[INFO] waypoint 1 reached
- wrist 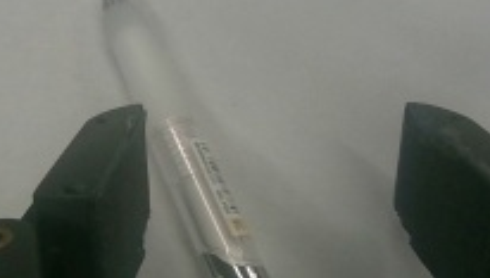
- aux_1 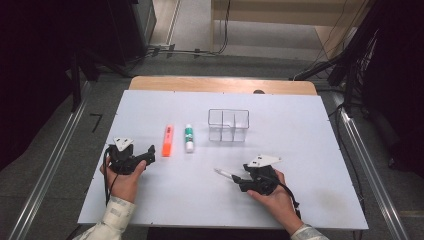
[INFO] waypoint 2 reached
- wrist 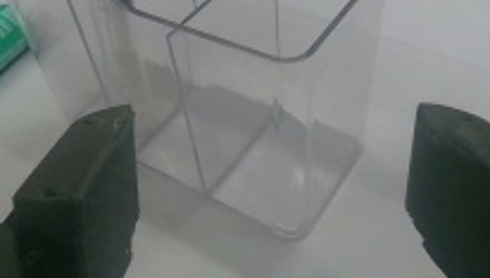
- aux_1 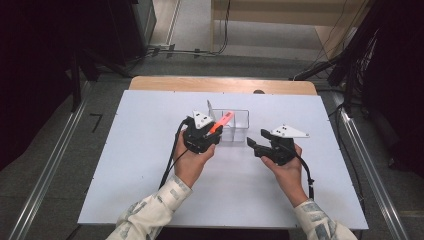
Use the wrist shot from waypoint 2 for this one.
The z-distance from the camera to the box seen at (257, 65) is 0.13 metres.
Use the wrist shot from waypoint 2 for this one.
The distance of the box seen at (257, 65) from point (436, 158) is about 0.06 metres.
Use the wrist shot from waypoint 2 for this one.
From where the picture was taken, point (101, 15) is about 0.16 metres away.
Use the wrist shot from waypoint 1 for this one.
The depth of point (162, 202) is 0.12 metres.
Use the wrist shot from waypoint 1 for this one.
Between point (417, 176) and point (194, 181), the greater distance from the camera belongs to point (194, 181).
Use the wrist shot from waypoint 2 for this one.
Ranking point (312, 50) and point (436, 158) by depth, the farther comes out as point (312, 50).
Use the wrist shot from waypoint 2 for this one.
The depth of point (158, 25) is 0.15 metres.
